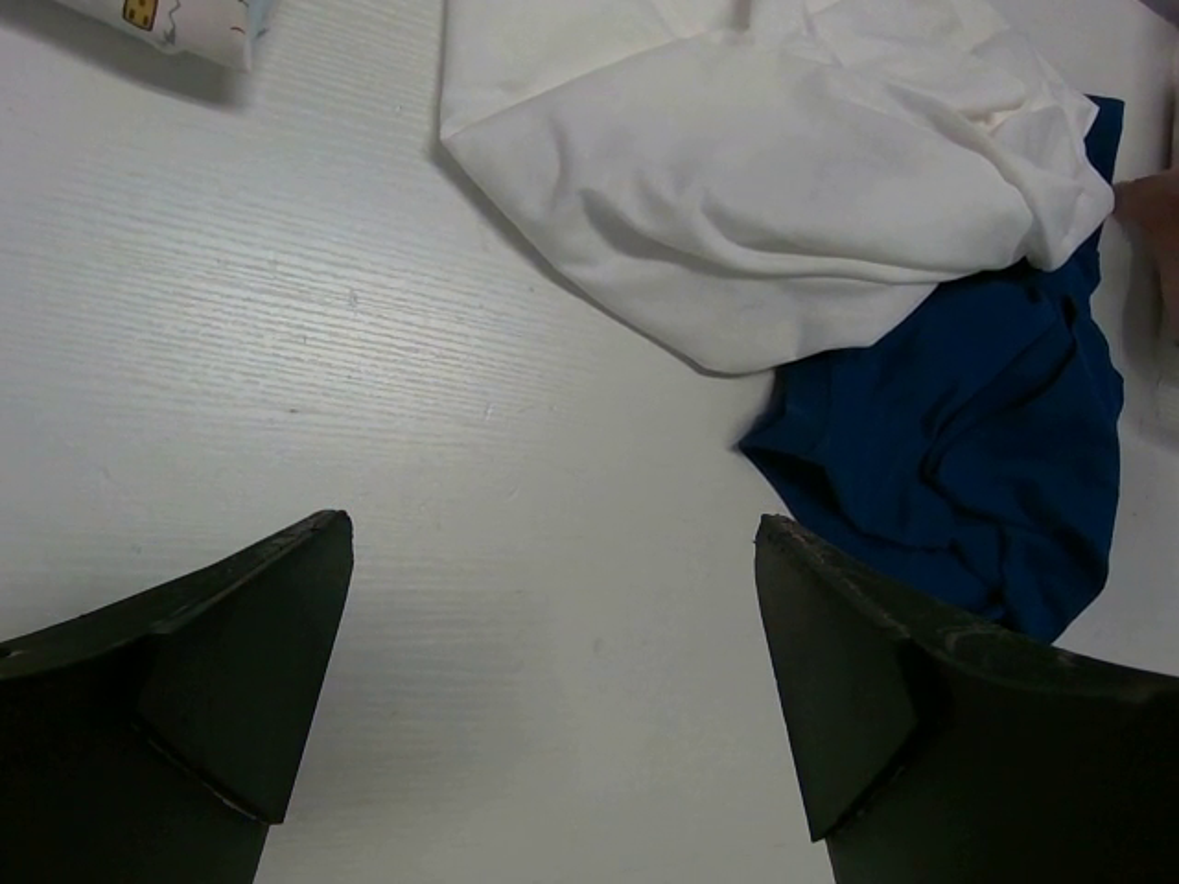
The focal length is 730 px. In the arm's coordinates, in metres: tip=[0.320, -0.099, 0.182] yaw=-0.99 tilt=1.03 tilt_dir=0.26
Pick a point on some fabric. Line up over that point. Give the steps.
Fabric: pixel (218, 32)
Going straight down, the gripper lands at: (373, 512)
Offset right in the image ≈ -0.065 m
Offset up in the image ≈ 0.161 m
Image right, in the arm's axes = (cos(yaw), sin(yaw)) = (cos(-0.99), sin(-0.99)) = (0.549, -0.836)
Image up, in the arm's axes = (-sin(yaw), cos(yaw)) = (0.836, 0.549)
Move = offset right × image right + offset up × image up = -0.065 × (0.549, -0.836) + 0.161 × (0.836, 0.549) = (0.099, 0.143) m
New position = tip + move = (0.320, -0.099) + (0.099, 0.143) = (0.419, 0.044) m
Distance to move = √(0.099² + 0.143²) = 0.174 m
Lined up to begin with (within 0.02 m)? 0.174 ≥ 0.02, so no
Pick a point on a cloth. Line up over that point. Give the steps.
Cloth: pixel (759, 175)
Going straight down, the gripper lands at: (373, 512)
Offset right in the image ≈ 0.150 m
Offset up in the image ≈ 0.149 m
Image right, in the arm's axes = (cos(yaw), sin(yaw)) = (cos(-0.99), sin(-0.99)) = (0.549, -0.836)
Image up, in the arm's axes = (-sin(yaw), cos(yaw)) = (0.836, 0.549)
Move = offset right × image right + offset up × image up = 0.150 × (0.549, -0.836) + 0.149 × (0.836, 0.549) = (0.207, -0.044) m
New position = tip + move = (0.320, -0.099) + (0.207, -0.044) = (0.527, -0.143) m
Distance to move = √(0.207² + (-0.044)²) = 0.212 m
Lined up to begin with (within 0.02 m)? 0.212 ≥ 0.02, so no
